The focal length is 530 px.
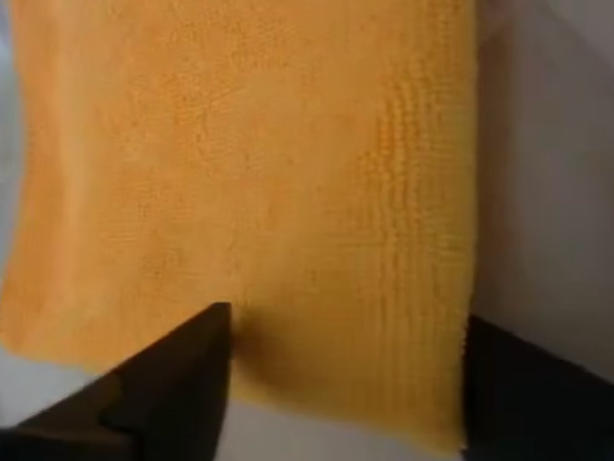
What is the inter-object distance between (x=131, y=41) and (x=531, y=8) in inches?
3.95

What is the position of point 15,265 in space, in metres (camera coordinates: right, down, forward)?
(-0.103, 0.012, 0.184)

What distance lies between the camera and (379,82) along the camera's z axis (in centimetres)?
9.6

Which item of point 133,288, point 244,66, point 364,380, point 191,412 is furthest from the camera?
point 133,288

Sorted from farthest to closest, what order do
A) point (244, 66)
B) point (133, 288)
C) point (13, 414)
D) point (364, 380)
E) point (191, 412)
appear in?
point (13, 414), point (133, 288), point (244, 66), point (364, 380), point (191, 412)

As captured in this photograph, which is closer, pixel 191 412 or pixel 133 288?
pixel 191 412

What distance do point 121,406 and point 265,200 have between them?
6.1 centimetres

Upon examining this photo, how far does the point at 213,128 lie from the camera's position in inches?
4.89

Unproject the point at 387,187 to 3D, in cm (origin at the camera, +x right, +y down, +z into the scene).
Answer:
(1.4, -0.8, 9.5)

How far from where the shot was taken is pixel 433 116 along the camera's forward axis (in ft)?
0.299

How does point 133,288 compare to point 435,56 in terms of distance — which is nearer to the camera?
point 435,56

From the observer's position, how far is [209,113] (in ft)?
0.409

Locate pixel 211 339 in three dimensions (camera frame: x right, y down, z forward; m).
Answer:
(-0.016, 0.018, 0.085)

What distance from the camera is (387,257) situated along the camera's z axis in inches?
3.71

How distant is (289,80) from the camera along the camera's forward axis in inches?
4.34

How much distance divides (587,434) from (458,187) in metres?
0.043

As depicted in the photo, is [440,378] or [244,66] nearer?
[440,378]

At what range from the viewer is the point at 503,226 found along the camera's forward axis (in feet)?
0.295

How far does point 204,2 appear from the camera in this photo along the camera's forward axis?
0.123 m

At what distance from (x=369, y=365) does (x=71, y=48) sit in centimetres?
13.0

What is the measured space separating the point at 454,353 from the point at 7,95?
0.599 feet

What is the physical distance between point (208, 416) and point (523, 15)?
8.2cm

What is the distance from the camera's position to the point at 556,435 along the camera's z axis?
0.221 feet
